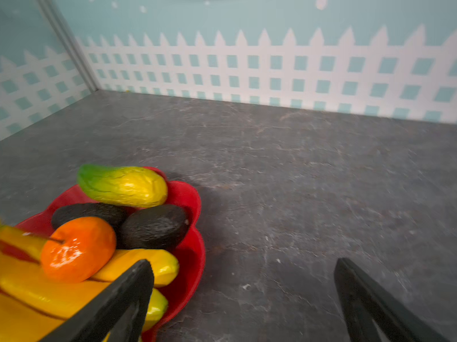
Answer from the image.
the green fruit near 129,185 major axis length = 12.1 cm
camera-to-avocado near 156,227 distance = 22.4 cm
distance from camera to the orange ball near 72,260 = 18.7 cm
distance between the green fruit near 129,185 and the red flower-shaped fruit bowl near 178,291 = 13.3 cm
